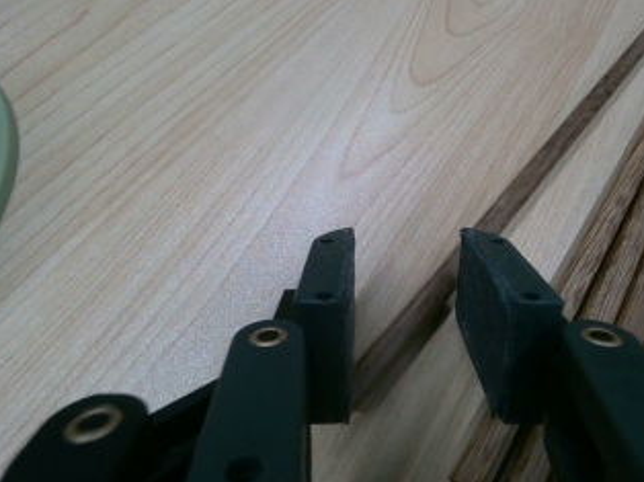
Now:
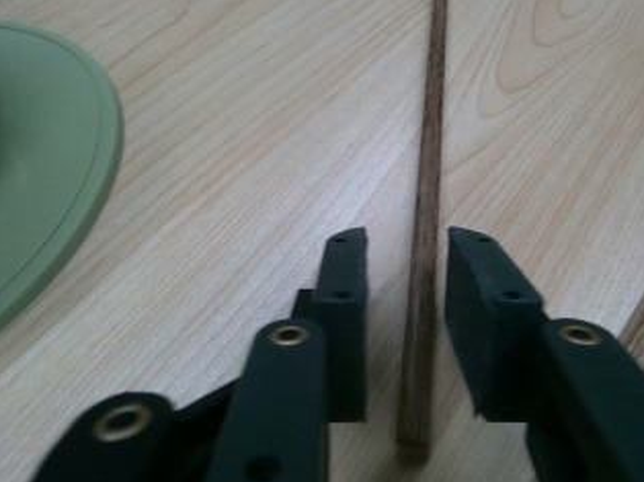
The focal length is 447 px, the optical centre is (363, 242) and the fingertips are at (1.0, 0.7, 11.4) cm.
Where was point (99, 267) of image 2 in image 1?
out of view
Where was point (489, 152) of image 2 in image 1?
[401, 148]
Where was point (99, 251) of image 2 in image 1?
out of view
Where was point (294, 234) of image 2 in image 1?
[202, 246]
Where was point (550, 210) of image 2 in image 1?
[460, 204]
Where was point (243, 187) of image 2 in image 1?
[148, 199]
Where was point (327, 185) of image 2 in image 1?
[236, 192]
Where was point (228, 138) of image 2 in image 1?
[133, 148]
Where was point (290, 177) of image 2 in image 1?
[197, 186]
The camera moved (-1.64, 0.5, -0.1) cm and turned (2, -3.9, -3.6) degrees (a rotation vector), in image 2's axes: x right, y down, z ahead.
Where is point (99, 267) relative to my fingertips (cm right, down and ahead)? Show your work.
Same point in image 1: out of view, so can't triangulate
Depth: about 12.0 cm
Right of the camera = (x - centre x) * depth / focal length = (99 - 363) * 12.0 / 447 = -7.1 cm
Down from the camera = (y - centre y) * depth / focal length = (267 - 242) * 12.0 / 447 = 0.7 cm
Offset = (right, down, depth) - fingertips = (-7.1, 0.7, 12.0) - (1.0, 0.7, 11.4) = (-8.1, 0.0, 0.6) cm
If I closed now, would that point be between the fingertips? no
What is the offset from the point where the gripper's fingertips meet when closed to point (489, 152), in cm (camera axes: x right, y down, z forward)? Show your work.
Same point in image 1: (401, 148)
Lens distortion: small
Without the rotation = (401, 148) rotated by (-2, 3.9, 3.6) degrees = (437, 167)
Parallax in x = 437 - 489 = -52 px
Pixels from centre = 437 - 363 = 74 px
Depth = (focal length * move right - pixels from centre * move ahead) / parallax = (447 * (-1.64) - 74 * (-0.1)) / (-52) = (-733.08 - (-7.4)) / (-52) = -725.68 / (-52) = 14.0 cm
Right of the camera = (x - centre x) * depth / focal length = (489 - 363) * 14.0 / 447 = 3.9 cm
Down from the camera = (y - centre y) * depth / focal length = (152 - 242) * 14.0 / 447 = -2.8 cm
Offset = (right, down, depth) - fingertips = (3.9, -2.8, 14.0) - (1.0, 0.7, 11.4) = (2.9, -3.5, 2.6) cm
If I closed now, would that point be between the fingertips? no
